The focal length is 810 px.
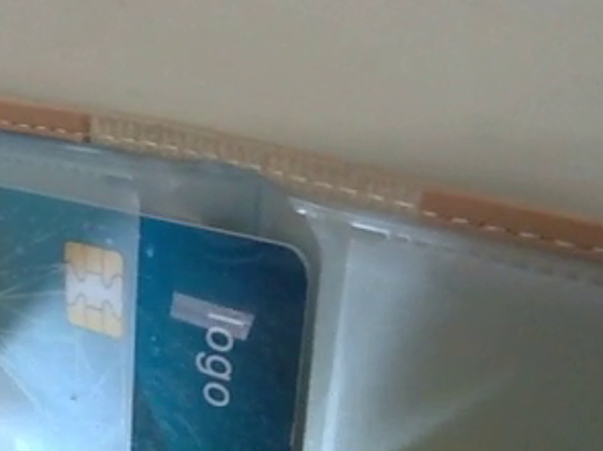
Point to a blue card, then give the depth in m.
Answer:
(176,411), 0.098 m

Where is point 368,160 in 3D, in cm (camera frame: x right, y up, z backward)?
(0.7, 0.7, -8.6)

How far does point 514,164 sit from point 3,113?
65 mm

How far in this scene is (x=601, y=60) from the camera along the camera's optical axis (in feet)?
0.248

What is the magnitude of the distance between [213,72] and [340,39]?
0.015 m

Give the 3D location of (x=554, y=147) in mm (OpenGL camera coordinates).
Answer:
(23, 7, -79)

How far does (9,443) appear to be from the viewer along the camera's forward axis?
4.50 inches

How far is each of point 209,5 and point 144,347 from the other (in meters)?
0.041

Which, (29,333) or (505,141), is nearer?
(505,141)

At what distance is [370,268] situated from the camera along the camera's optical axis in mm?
88

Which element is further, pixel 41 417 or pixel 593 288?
pixel 41 417

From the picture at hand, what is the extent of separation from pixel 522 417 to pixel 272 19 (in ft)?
0.159

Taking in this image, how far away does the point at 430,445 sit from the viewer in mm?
90

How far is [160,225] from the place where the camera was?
93 mm

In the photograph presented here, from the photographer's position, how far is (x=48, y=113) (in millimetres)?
101

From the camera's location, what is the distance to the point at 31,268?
0.104m

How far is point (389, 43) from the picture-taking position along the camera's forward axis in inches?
3.24

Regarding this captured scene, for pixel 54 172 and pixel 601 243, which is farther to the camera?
pixel 54 172
